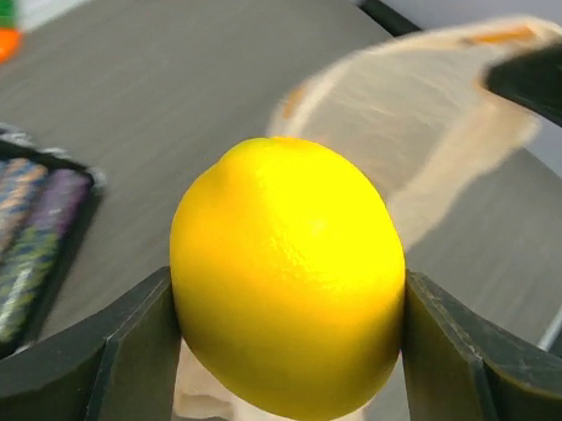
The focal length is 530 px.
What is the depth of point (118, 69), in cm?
65.4
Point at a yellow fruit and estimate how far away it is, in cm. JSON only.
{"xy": [288, 265], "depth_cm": 11.3}
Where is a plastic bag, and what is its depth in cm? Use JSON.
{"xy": [396, 107], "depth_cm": 31.6}
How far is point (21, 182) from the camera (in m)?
0.52
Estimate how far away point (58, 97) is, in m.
0.62
